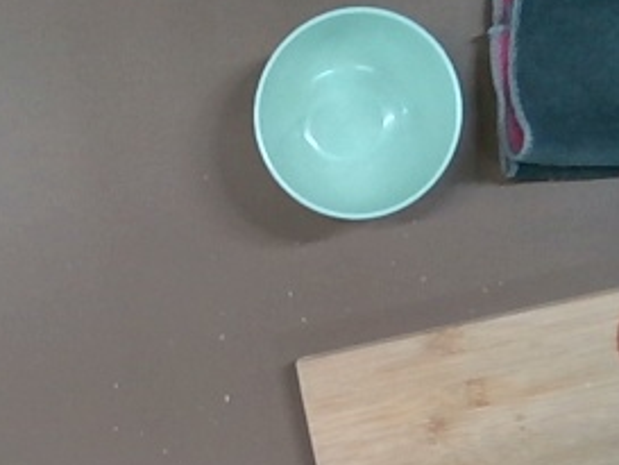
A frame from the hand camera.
distance from camera to the surface at x=112, y=71, in cm?
approx. 56.3 cm
Find the distance between the surface at x=125, y=132 and the camera. (Unit: cm)
approx. 56.4 cm
Is the surface at x=320, y=357 out past 100 cm from the camera?
no
Range to the surface at x=323, y=19, in cm?
approx. 52.1 cm
does the surface at x=177, y=395 exceed 28 cm in distance from the camera
yes
